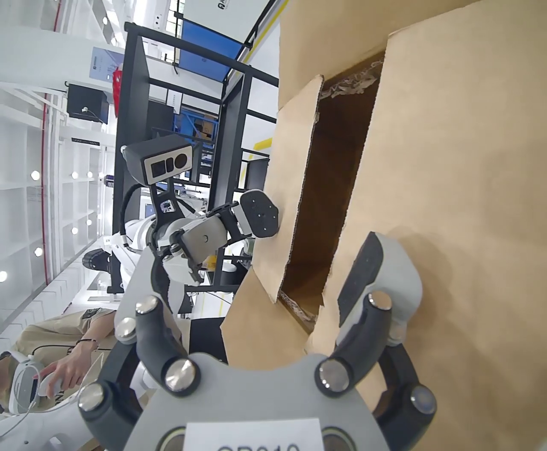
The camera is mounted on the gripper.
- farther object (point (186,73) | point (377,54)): point (186,73)
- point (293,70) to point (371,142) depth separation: 4.1 inches
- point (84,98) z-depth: 110.9 inches
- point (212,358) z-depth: 2.5 inches
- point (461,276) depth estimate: 3.4 inches
